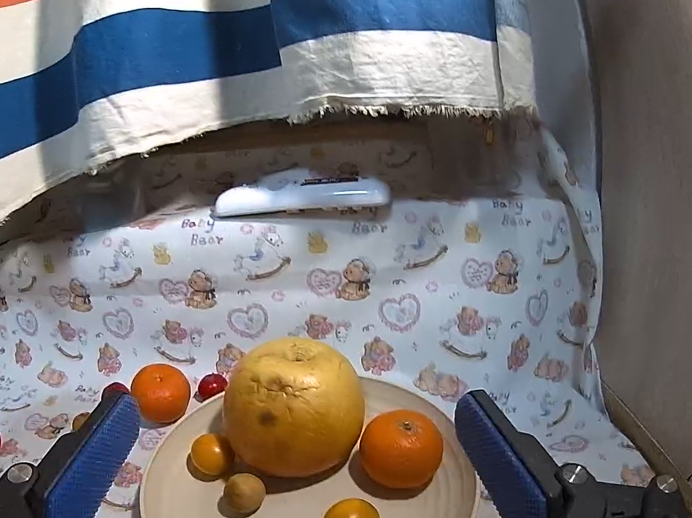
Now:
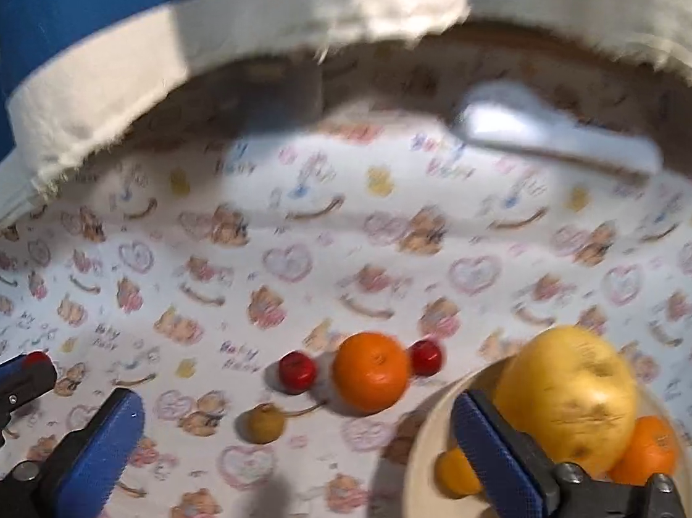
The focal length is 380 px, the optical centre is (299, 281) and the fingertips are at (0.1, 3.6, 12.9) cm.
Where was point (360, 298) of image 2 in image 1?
[169, 348]
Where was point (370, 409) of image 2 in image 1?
[155, 417]
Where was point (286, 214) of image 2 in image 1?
[110, 284]
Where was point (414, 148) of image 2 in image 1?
[182, 227]
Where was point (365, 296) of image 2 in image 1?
[173, 346]
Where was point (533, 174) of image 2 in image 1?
[270, 231]
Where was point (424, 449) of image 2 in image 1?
[182, 440]
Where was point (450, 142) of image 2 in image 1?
[207, 219]
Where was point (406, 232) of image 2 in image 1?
[188, 291]
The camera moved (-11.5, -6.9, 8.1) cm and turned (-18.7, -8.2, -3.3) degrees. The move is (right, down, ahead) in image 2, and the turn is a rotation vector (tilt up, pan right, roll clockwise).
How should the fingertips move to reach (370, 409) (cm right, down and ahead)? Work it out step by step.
In image 1: (155, 417)
Lens distortion: too large to triangulate
Depth by eye ≈ 21.4 cm
Right of the camera ≈ 4.2 cm
Down from the camera ≈ 7.6 cm
From the fingertips = (right, down, depth) - fingertips = (4.2, 7.6, 21.4) - (0.1, 3.6, 12.9) = (4.1, 4.0, 8.5) cm
Between the fingers? no
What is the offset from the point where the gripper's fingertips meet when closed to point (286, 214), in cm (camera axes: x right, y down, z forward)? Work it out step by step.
In image 1: (110, 284)
Lens distortion: too large to triangulate
Depth by eye ≈ 24.2 cm
Right of the camera = (x - centre x) × depth / focal length = (286 - 299) × 24.2 / 380 = -0.8 cm
Down from the camera = (y - centre y) × depth / focal length = (214 - 281) × 24.2 / 380 = -4.3 cm
From the fingertips = (right, down, depth) - fingertips = (-0.8, -4.3, 24.2) - (0.1, 3.6, 12.9) = (-0.9, -7.9, 11.3) cm
Between the fingers? no
